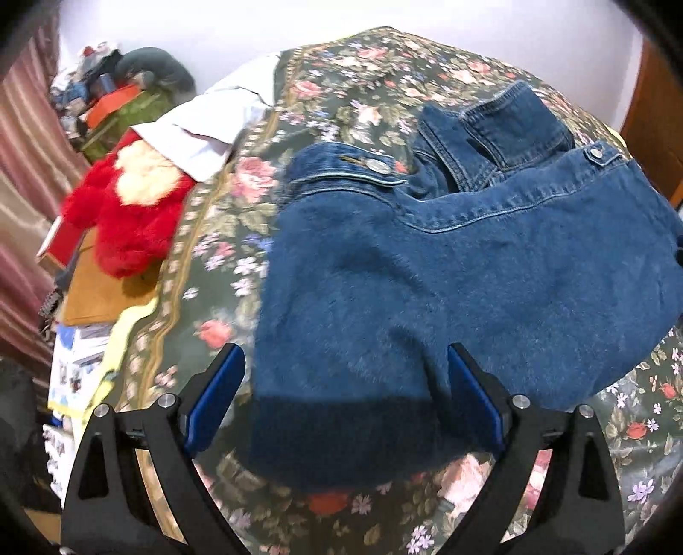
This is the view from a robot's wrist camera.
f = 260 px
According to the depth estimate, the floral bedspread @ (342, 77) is 372 millimeters from the camera.
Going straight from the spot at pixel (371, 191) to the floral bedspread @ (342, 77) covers 383 millimeters.
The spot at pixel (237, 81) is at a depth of 435 millimeters.
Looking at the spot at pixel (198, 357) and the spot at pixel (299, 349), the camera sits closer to the spot at pixel (299, 349).
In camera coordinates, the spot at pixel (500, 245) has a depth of 174 millimeters.
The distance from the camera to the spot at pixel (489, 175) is 220 millimeters.
